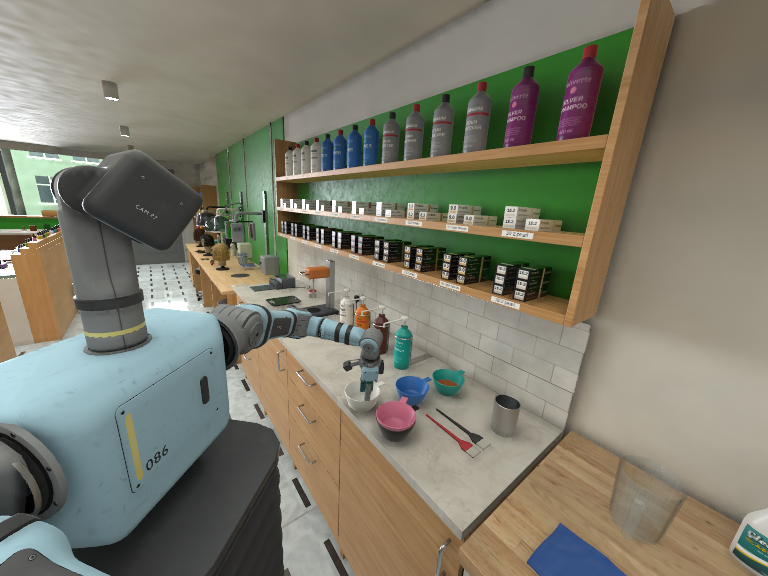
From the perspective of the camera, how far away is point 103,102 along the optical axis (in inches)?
101.54

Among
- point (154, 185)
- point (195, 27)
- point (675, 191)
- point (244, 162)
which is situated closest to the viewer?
point (154, 185)

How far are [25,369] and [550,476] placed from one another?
110.4 centimetres

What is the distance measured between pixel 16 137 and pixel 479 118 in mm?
7516

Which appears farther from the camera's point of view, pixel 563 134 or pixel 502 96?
pixel 502 96

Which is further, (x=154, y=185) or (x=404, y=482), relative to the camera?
(x=404, y=482)

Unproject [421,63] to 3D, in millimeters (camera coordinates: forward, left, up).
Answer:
(1357, -175, 1048)

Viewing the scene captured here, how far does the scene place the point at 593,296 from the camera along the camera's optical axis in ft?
2.826

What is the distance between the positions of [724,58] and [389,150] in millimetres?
1057

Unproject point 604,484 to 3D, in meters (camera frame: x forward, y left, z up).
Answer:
(0.814, -0.617, -0.550)

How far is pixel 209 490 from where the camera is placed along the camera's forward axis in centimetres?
45.5

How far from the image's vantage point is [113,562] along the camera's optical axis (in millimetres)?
359

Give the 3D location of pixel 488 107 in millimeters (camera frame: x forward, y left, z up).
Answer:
(1005, -361, 624)

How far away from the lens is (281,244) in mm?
3098

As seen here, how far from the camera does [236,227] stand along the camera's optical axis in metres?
3.039

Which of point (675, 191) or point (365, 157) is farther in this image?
point (365, 157)

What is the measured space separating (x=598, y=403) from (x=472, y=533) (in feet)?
1.908

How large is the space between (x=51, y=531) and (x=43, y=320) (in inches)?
175.64

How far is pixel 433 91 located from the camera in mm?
1322

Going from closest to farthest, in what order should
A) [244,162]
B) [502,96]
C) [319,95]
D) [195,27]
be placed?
1. [502,96]
2. [195,27]
3. [319,95]
4. [244,162]

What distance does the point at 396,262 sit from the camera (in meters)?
1.464

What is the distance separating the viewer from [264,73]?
179.8cm

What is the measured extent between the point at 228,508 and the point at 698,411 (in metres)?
1.116
